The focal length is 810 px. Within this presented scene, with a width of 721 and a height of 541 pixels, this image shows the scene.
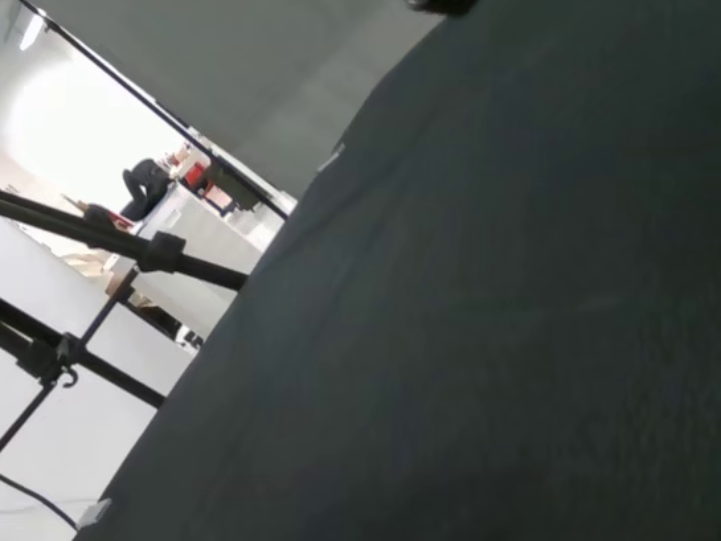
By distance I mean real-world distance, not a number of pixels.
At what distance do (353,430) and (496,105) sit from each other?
243mm

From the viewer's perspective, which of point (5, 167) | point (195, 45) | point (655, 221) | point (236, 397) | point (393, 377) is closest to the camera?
point (655, 221)

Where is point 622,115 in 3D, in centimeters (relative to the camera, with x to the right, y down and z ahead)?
(10.6, -6.3, 33.1)

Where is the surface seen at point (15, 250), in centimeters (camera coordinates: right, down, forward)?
(-108.0, -6.2, 255.8)

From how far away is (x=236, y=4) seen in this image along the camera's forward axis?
198.4cm

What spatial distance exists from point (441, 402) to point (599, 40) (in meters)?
0.231

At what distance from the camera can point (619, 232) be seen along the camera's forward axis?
26.7 centimetres

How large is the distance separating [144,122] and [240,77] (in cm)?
664.2

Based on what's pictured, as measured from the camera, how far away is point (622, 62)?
37.0cm

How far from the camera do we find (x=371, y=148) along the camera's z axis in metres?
0.709

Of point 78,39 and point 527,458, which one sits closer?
point 527,458

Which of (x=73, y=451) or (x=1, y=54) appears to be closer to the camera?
(x=73, y=451)

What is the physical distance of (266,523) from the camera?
33.7cm

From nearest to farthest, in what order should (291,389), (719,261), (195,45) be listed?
(719,261) < (291,389) < (195,45)

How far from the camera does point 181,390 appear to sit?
2.134 ft

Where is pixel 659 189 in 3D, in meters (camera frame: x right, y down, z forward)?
(0.098, -0.026, 0.266)

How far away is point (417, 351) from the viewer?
334mm

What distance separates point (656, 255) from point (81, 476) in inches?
91.60

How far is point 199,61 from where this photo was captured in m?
2.253

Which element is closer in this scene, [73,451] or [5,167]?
[73,451]

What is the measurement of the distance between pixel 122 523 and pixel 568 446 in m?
0.391

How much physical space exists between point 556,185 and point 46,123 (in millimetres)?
8704

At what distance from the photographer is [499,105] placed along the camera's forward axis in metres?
0.482
